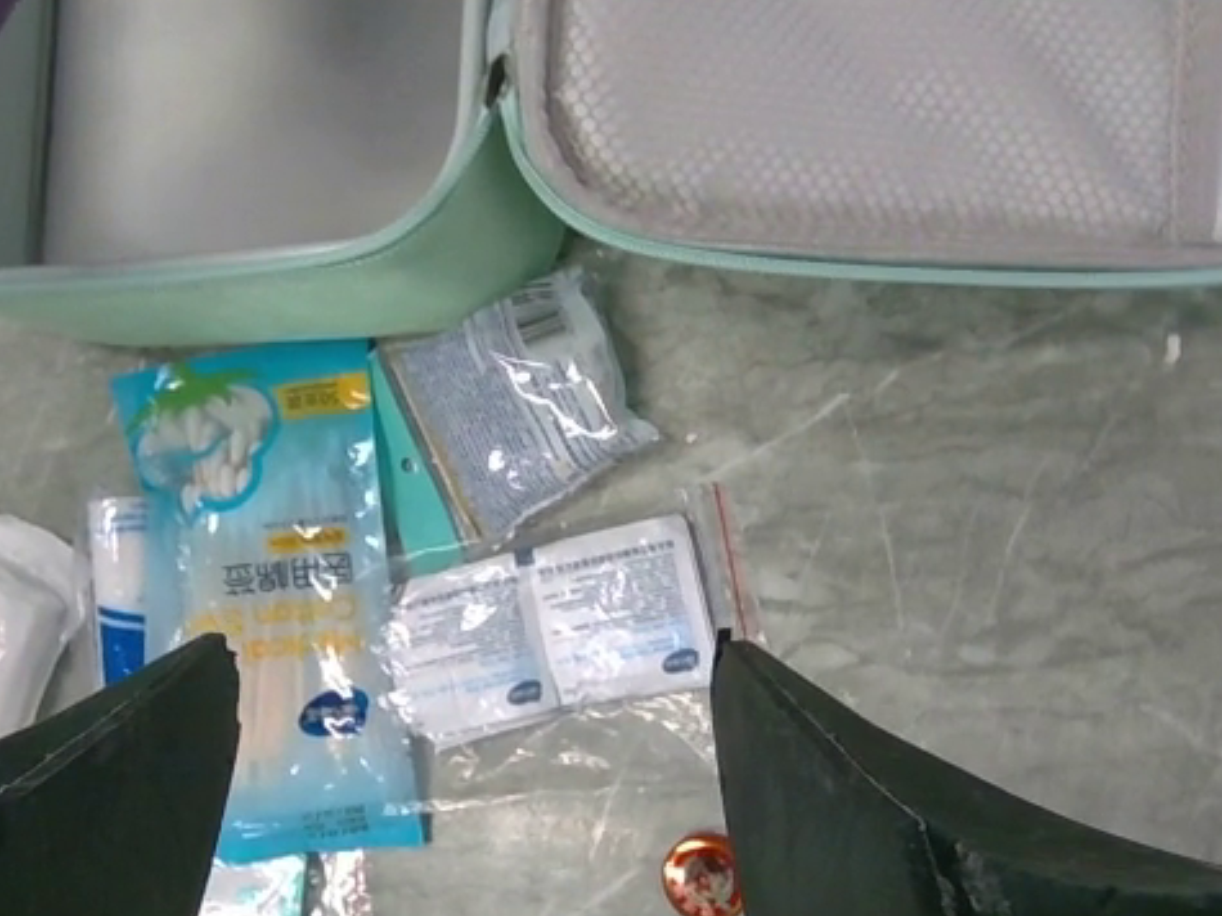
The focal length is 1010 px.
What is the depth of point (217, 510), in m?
0.337
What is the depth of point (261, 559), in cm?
33.5
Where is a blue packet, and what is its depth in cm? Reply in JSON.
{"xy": [250, 441], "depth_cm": 34.2}
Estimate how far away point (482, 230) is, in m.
0.275
